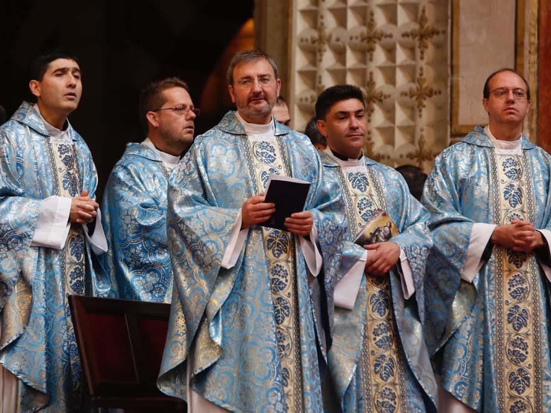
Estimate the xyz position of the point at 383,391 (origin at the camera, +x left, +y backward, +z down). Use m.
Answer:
(-0.54, -11.38, 0.92)

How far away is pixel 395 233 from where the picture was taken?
11.8 m

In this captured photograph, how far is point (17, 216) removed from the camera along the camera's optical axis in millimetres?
11548

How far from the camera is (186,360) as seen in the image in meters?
10.4

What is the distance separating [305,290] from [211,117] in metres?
14.1

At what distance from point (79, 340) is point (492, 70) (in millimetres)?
6405

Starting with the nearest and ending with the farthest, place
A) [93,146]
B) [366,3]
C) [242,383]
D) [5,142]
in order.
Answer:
[242,383], [5,142], [366,3], [93,146]

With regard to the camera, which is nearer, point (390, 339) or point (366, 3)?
point (390, 339)

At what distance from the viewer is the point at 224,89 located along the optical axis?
24832 mm

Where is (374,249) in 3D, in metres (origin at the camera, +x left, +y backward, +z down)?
(-0.50, -11.51, 0.22)

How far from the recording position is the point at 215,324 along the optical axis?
33.6 ft

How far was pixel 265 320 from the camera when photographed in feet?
33.5

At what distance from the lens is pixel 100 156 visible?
2303 cm

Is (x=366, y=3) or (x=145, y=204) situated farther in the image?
(x=366, y=3)

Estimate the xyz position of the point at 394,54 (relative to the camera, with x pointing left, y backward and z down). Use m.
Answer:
(-0.93, -17.91, -1.19)

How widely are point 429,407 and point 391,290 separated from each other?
0.63m

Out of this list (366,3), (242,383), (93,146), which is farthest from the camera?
(93,146)

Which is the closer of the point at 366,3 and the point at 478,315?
the point at 478,315

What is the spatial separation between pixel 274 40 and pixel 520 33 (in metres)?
2.86

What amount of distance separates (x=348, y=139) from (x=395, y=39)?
18.9ft

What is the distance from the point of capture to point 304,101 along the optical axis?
18078 mm

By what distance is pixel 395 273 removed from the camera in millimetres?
11669

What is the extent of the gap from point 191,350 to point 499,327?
2.48 m
